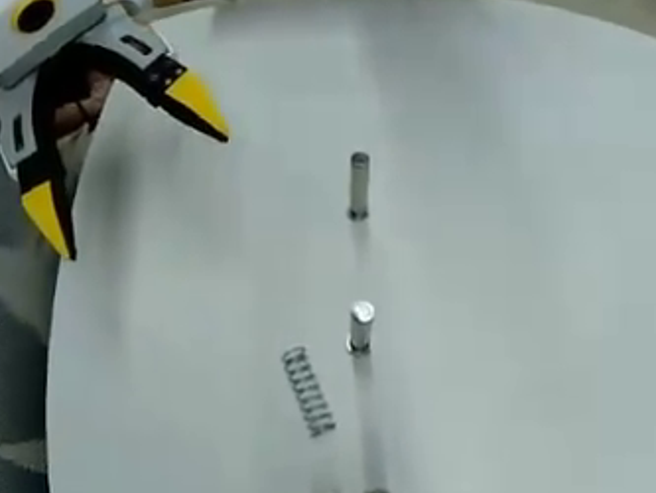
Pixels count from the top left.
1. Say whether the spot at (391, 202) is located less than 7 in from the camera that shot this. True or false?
false
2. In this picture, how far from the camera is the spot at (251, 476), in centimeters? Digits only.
21.5
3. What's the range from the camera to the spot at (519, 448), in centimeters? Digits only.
21.4
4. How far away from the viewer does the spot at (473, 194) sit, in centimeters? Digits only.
30.8
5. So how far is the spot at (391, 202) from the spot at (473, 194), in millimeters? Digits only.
65
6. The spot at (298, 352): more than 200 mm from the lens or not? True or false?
true
